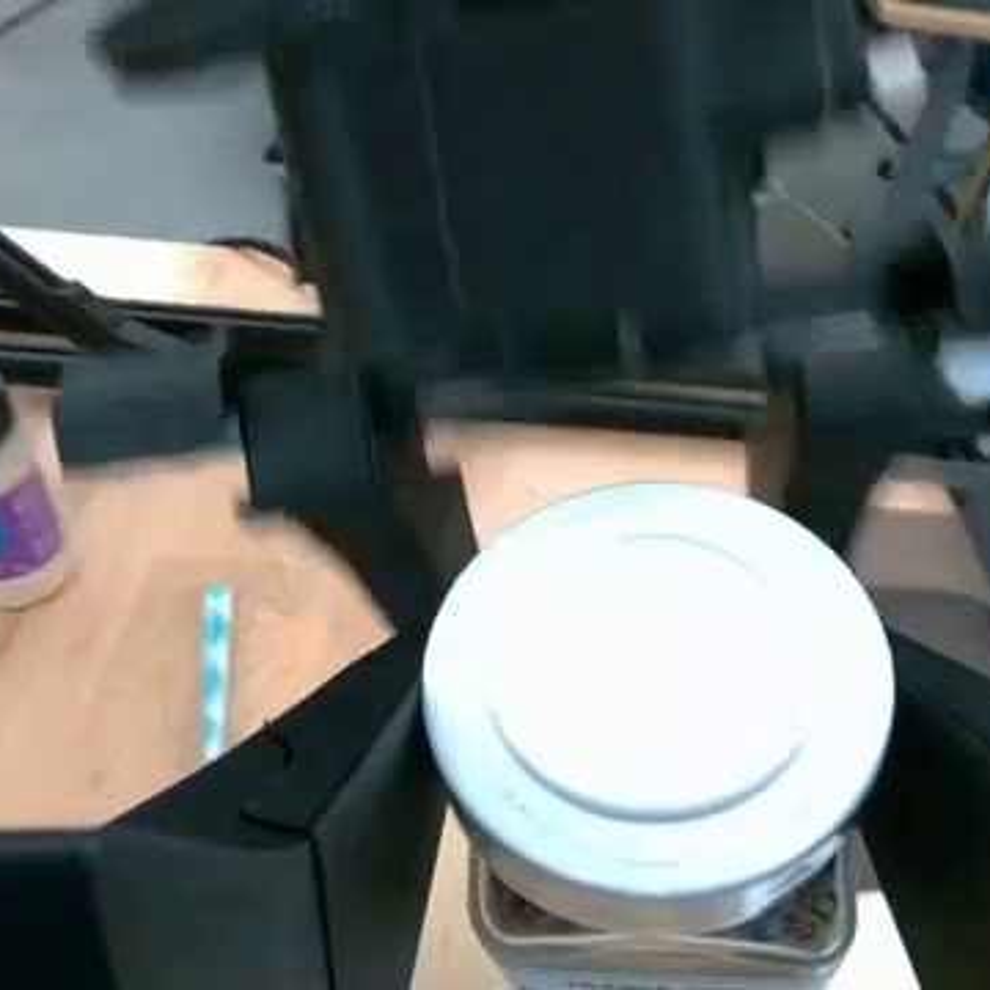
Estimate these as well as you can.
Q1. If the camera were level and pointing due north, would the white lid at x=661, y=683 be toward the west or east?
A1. East.

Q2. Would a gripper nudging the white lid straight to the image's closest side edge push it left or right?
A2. Right.

